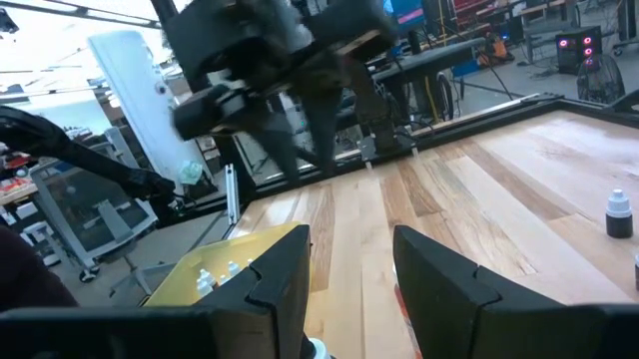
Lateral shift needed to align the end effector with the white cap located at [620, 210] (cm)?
Right: 27.8 cm
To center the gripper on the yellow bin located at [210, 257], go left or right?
Left
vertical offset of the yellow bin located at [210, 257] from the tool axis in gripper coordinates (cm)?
Down: 20.8 cm
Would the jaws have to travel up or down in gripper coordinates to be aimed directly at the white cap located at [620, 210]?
Down
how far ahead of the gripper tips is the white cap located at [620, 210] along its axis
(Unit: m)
0.184 m
